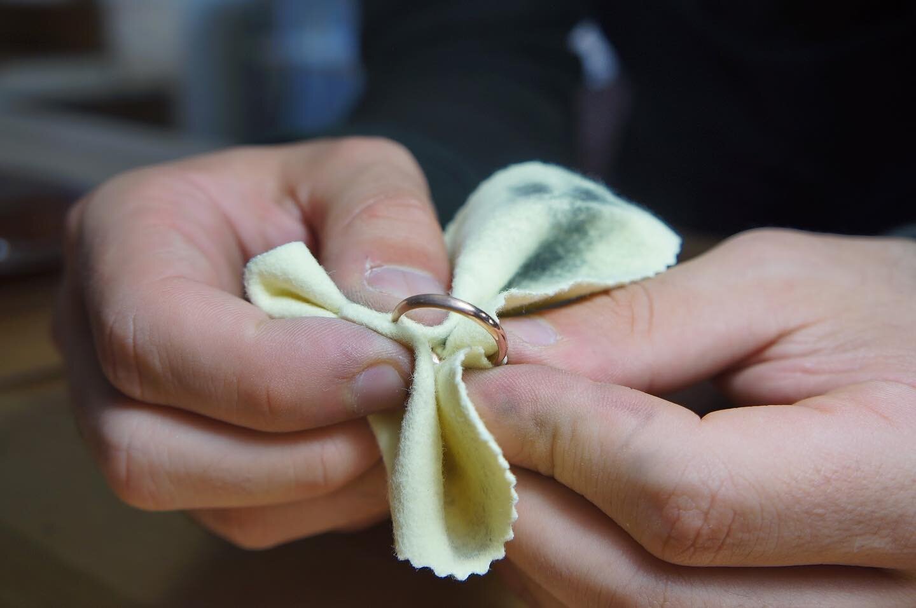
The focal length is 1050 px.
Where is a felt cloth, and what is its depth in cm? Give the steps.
Position in the image: (493, 276)
Opposite edges: (395, 547), (563, 170)
Span in the image = sqrt((563 - 395)^2 + (547 - 170)^2) = 413 px
Real span: about 8.2 cm
Depth = focal length * real span / span in the image = 1050 * 8.2 / 413 = 20.8 cm
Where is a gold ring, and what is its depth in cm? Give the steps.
Position in the image: (461, 310)
Opposite edges: (410, 296), (508, 341)
Span in the image = sqrt((508 - 410)^2 + (341 - 296)^2) = 108 px
Real span: about 1.9 cm
Depth = focal length * real span / span in the image = 1050 * 1.9 / 108 = 18.5 cm
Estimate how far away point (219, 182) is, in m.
0.25
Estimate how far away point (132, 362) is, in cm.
20.8
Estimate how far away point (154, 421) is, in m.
0.22
